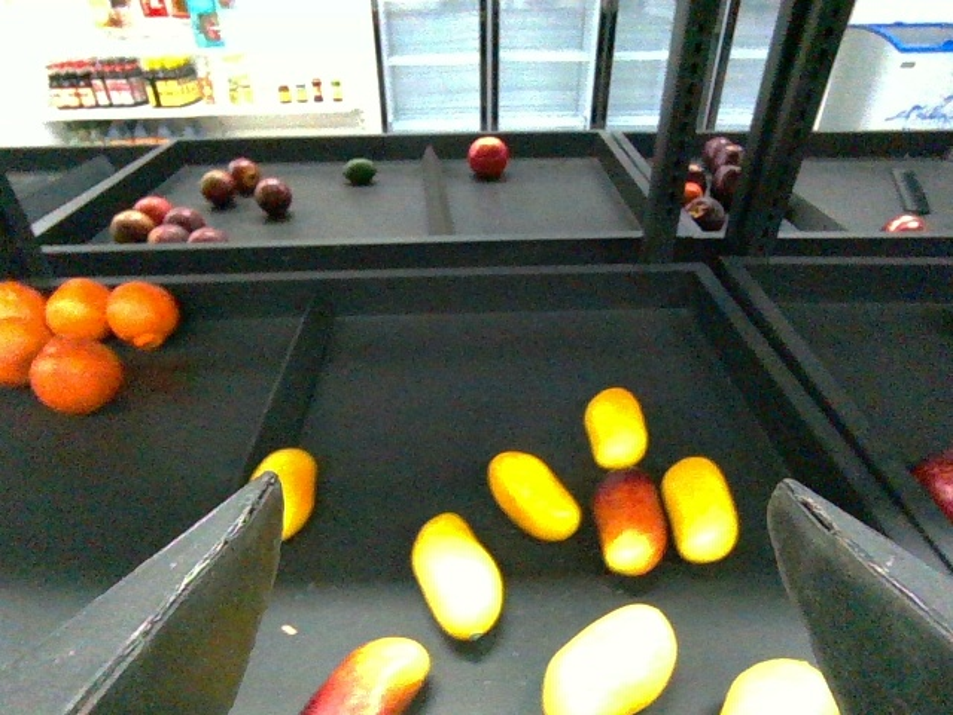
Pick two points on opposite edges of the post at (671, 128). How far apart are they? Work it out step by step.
Physical span ≈ 5.5 cm
Endpoints: (656, 126), (695, 132)
Span in the image = √((695 - 656)² + (132 - 126)²) = 39 px
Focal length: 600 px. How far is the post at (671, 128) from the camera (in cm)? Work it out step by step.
Depth = focal length × physical span / span in the image = 600 × 5.5 / 39 = 84.6 cm
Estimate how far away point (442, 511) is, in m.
0.618
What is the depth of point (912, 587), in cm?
7.3
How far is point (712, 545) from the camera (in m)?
0.523
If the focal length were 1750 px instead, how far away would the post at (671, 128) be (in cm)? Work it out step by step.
Depth = focal length × physical span / span in the image = 1750 × 5.5 / 39 = 246.8 cm
